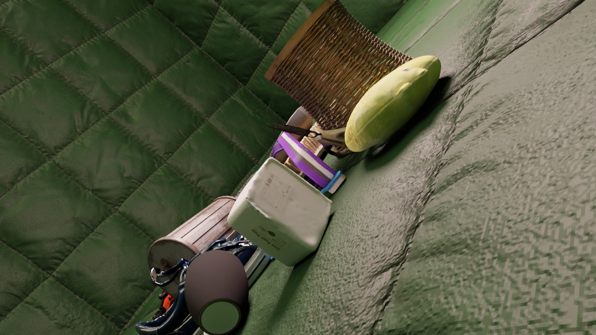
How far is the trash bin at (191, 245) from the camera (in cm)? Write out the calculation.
Edge pixels: (236, 197), (164, 270)
Real span across the view ≈ 19.8 cm
Span in pixels = √((236 - 164)² + (270 - 197)²) = 103 px
Focal length ≈ 430 px
Depth = focal length · real span / span in pixels = 430 · 19.8 / 103 = 82.7 cm
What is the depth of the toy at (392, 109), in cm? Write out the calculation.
Edge pixels: (347, 147), (437, 57)
Real span across the view ≈ 17.0 cm
Span in pixels = √((437 - 347)² + (147 - 57)²) = 127 px
Depth = focal length · real span / span in pixels = 430 · 17.0 / 127 = 57.6 cm
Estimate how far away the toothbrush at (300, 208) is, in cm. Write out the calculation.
Edge pixels: (287, 167), (287, 265)
Real span across the view ≈ 14.4 cm
Span in pixels = 265 - 167 = 98 px
Depth = focal length · real span / span in pixels = 430 · 14.4 / 98 = 63.2 cm
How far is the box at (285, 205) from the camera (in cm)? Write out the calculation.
Edge pixels: (241, 189), (318, 245)
Real span across the view ≈ 12.5 cm
Span in pixels = √((318 - 241)² + (245 - 189)²) = 95 px
Depth = focal length · real span / span in pixels = 430 · 12.5 / 95 = 56.6 cm
